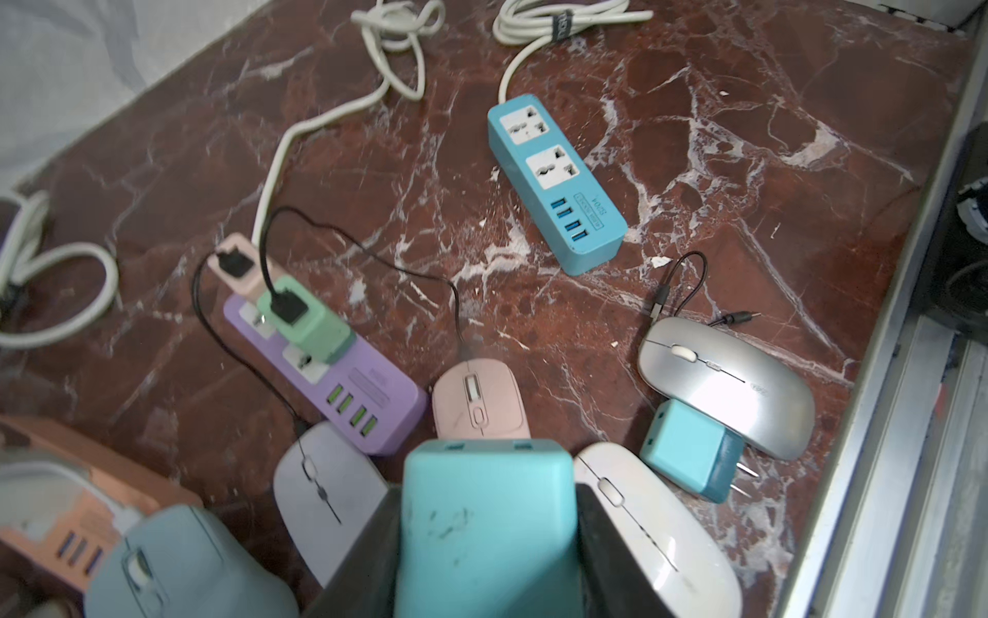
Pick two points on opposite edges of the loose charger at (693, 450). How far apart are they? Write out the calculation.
Real size ≈ 4.3 cm
Opposite edges: (676, 484), (710, 418)
Size in the image = √((710 - 676)² + (484 - 418)²) = 74 px
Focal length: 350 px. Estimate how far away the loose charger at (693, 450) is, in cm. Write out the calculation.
Depth = focal length × real size / size in the image = 350 × 4.3 / 74 = 20.3 cm
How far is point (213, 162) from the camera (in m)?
0.347
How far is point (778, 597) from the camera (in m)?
0.201
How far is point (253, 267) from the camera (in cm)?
21.0
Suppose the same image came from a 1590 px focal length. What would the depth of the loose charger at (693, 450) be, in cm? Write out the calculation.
Depth = focal length × real size / size in the image = 1590 × 4.3 / 74 = 92.4 cm
